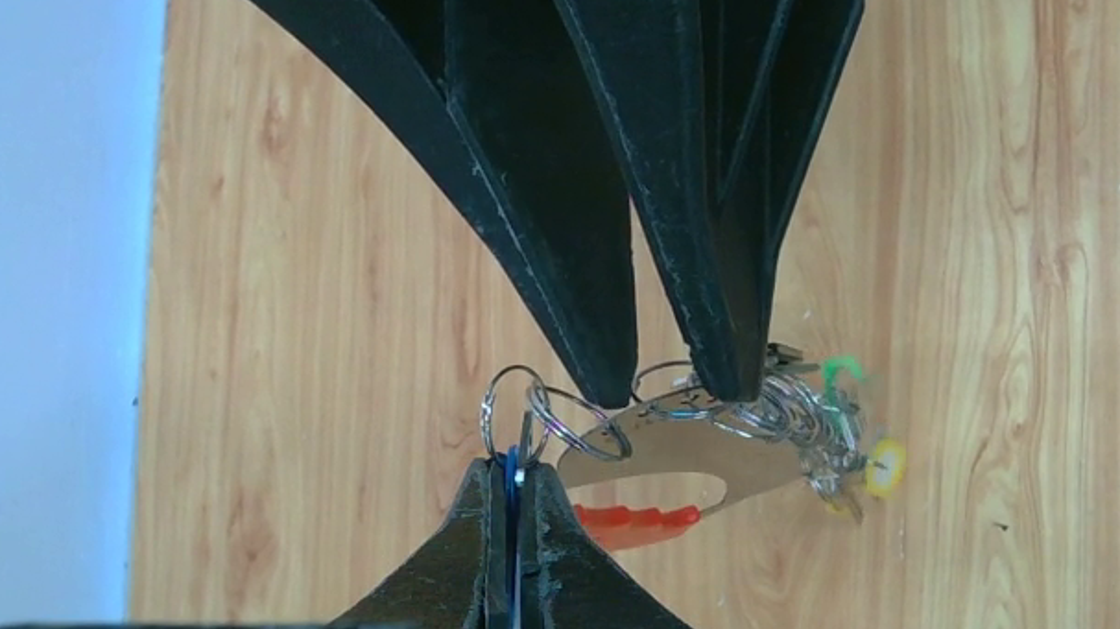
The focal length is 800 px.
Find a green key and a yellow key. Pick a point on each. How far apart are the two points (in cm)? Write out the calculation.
Green key: pixel (840, 375), depth ≈ 36.5 cm
Yellow key: pixel (886, 469), depth ≈ 35.3 cm
Gap across the image ≈ 4.5 cm
Depth gap = 36.5 - 35.3 = 1.2 cm
Total distance = √(gap across the image² + depth gap²) = √(4.5² + 1.2²) = 4.7 cm
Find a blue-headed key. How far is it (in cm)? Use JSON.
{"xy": [513, 469], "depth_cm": 14.0}
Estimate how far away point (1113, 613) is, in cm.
30.5
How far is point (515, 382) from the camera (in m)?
0.464
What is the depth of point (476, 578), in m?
0.092
